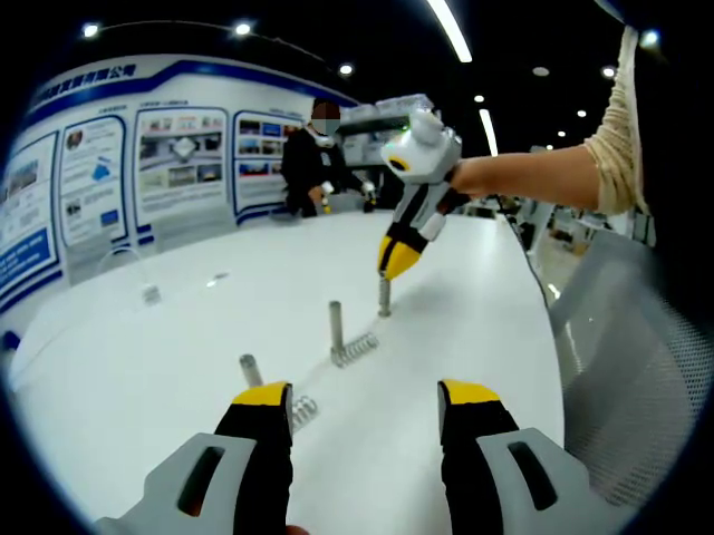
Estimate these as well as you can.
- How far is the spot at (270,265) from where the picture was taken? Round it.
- about 52 centimetres
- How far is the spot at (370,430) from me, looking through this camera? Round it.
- about 15 centimetres
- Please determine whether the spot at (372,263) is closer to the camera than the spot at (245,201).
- yes
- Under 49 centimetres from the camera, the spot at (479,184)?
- yes
